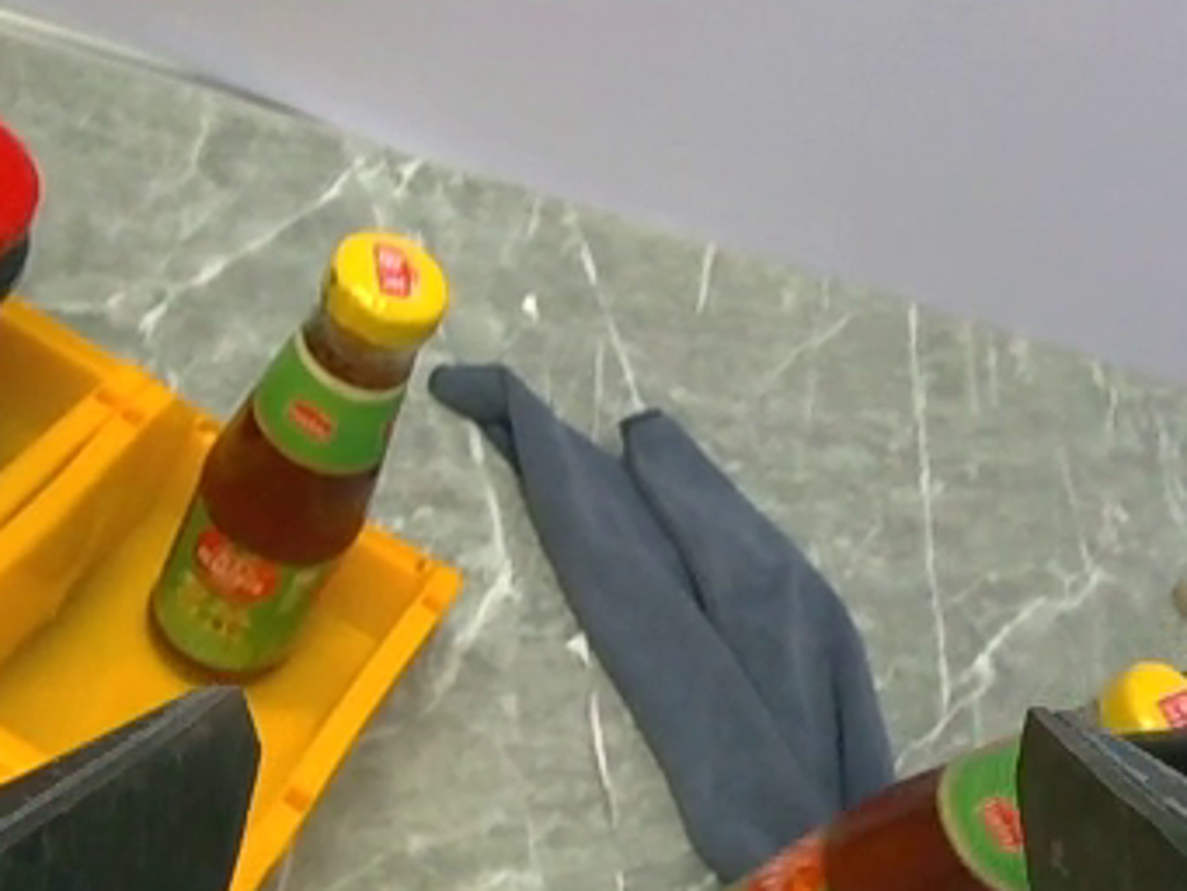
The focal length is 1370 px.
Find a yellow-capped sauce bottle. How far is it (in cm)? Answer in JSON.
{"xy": [294, 464], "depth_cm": 39.5}
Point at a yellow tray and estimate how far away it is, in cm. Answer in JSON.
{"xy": [22, 656], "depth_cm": 45.3}
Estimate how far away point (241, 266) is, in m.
0.603
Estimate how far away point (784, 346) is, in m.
0.771
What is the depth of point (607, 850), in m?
0.528
